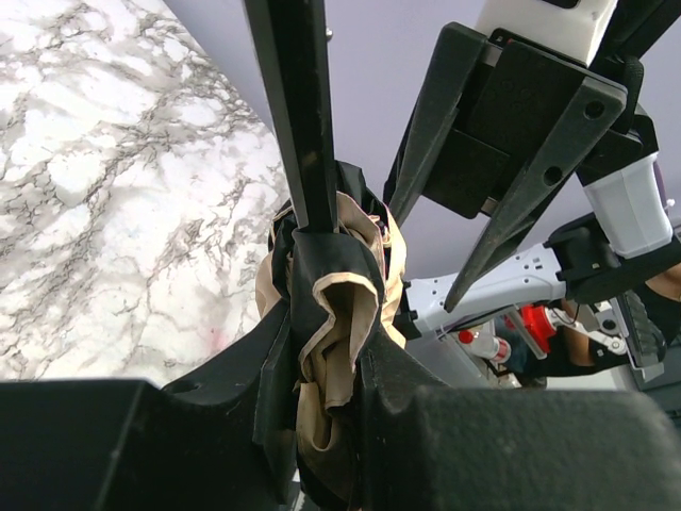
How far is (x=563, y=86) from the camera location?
0.189 m

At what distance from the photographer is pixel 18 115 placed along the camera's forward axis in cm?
42.2

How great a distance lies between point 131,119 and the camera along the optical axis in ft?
1.751

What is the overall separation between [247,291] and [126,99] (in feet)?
0.975

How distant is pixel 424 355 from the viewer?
0.850 metres

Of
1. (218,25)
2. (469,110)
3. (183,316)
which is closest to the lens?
(469,110)

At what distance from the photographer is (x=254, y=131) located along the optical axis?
74.0 cm

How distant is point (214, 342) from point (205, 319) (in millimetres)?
28

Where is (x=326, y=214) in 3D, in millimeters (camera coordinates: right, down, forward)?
(-4, -11, 100)

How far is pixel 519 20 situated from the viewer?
200 millimetres

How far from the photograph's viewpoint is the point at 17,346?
1.109ft

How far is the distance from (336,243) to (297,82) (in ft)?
0.157

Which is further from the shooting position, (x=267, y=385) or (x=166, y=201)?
(x=166, y=201)

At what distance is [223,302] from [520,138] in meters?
0.412

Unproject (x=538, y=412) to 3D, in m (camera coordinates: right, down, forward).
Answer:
(0.015, 0.012, 0.032)

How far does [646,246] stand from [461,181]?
1.081ft

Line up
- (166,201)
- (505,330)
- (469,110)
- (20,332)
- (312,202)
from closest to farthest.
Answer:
(312,202), (469,110), (20,332), (166,201), (505,330)

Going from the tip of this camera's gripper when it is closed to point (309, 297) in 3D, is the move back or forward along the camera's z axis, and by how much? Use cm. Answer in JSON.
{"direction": "back", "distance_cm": 4.8}

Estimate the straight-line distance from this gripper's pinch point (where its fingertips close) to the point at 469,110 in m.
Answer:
0.132

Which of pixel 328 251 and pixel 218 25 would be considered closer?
pixel 328 251

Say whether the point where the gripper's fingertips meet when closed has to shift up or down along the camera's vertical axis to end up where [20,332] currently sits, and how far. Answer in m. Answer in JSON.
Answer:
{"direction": "down", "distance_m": 0.041}

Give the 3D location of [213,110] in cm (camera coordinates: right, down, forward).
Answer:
(-21.1, -24.4, 67.4)

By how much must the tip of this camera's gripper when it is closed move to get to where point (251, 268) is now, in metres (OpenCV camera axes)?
(-0.122, -0.007, 0.436)

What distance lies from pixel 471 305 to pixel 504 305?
0.042 metres

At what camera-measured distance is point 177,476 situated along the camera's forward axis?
2.9 centimetres

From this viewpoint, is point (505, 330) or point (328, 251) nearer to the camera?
point (328, 251)

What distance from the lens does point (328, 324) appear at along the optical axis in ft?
0.322
